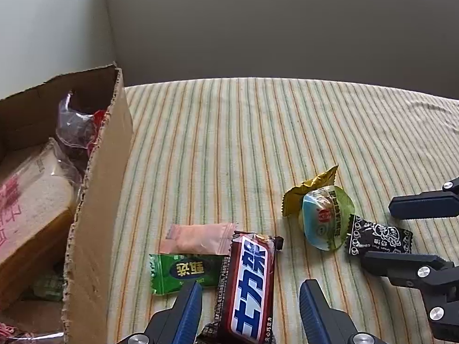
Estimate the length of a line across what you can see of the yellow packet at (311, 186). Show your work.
Real size ≈ 4.8 cm
Edges: (282, 212), (336, 165)
Size in pixels = √((336 − 282)² + (212 − 165)²) = 72 px
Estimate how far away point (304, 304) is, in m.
0.109
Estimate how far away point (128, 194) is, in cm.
19.2
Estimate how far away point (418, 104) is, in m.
0.285
